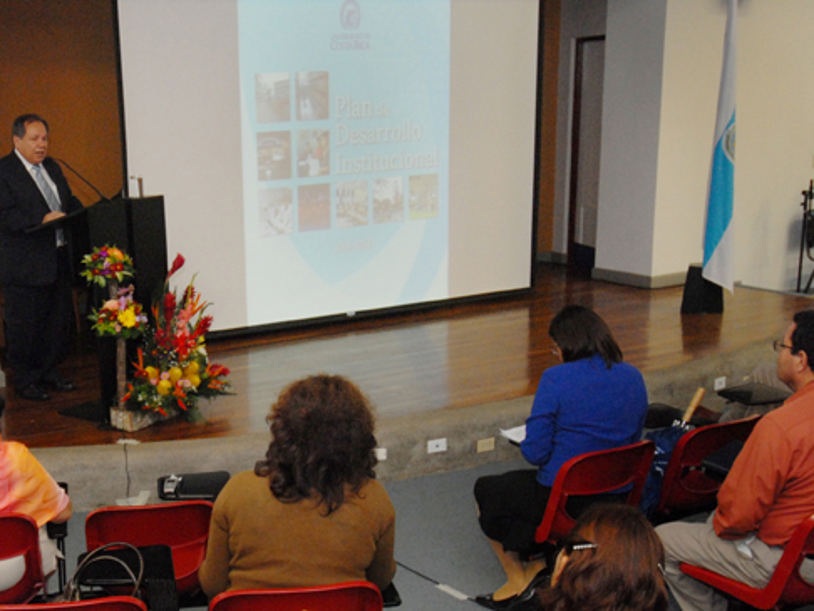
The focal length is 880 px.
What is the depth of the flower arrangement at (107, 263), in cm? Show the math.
Endpoints: (80, 273), (134, 273)
Physical span ≈ 26.7 cm
Span in pixels = 134 − 80 = 54 px
Depth = focal length × physical span / span in pixels = 880 × 26.7 / 54 = 435.1 cm
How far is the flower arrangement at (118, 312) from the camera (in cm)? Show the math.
Endpoints: (94, 331), (142, 306)
Physical span ≈ 26.9 cm
Span in pixels = √((142 − 94)² + (331 − 306)²) = 54 px
Depth = focal length × physical span / span in pixels = 880 × 26.9 / 54 = 438.4 cm
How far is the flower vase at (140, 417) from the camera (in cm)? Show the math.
Endpoints: (110, 408), (164, 418)
Physical span ≈ 28.9 cm
Span in pixels = √((164 − 110)² + (418 − 408)²) = 55 px
Depth = focal length × physical span / span in pixels = 880 × 28.9 / 55 = 462.4 cm
